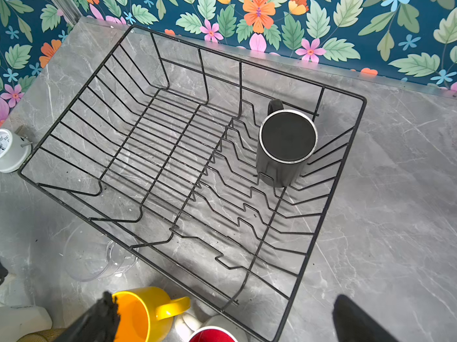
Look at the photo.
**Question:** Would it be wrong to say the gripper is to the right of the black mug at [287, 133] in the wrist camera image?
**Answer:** yes

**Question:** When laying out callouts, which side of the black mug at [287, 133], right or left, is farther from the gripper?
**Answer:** right

